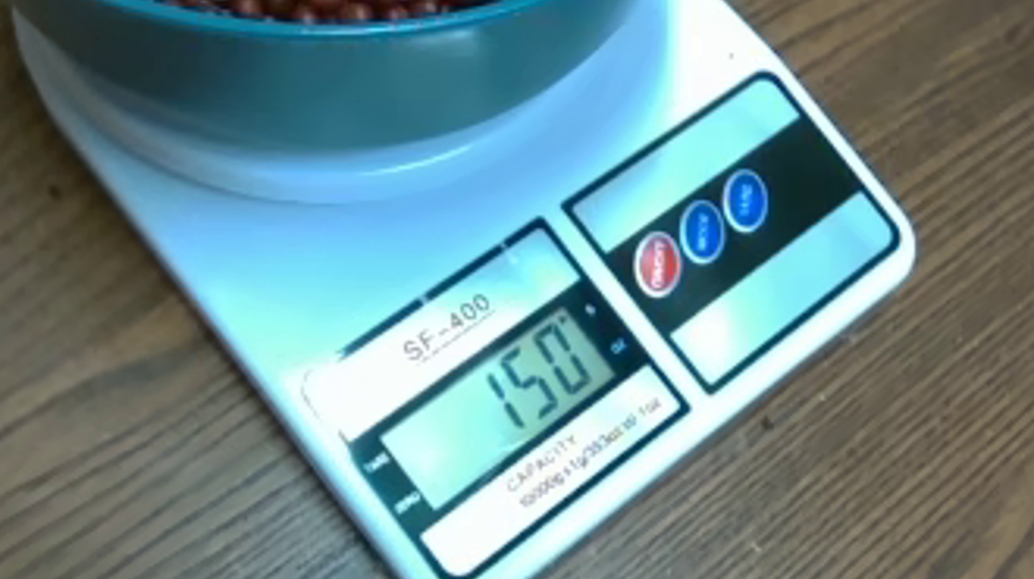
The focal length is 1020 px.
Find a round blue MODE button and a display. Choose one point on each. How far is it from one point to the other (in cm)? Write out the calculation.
Round blue MODE button: at (744, 183), depth ≈ 24.5 cm
Display: at (543, 370), depth ≈ 22.6 cm
Offset across the image ≈ 6.7 cm
Depth offset = 24.5 - 22.6 = 1.9 cm
Total distance = √(offset across the image² + depth offset²) = √(6.7² + 1.9²) = 7.0 cm
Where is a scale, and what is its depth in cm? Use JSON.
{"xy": [509, 298], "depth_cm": 22.8}
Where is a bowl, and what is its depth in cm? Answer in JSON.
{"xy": [280, 86], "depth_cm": 16.8}
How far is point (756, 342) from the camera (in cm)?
23.6
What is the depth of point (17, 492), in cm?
22.3
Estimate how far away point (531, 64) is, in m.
0.182
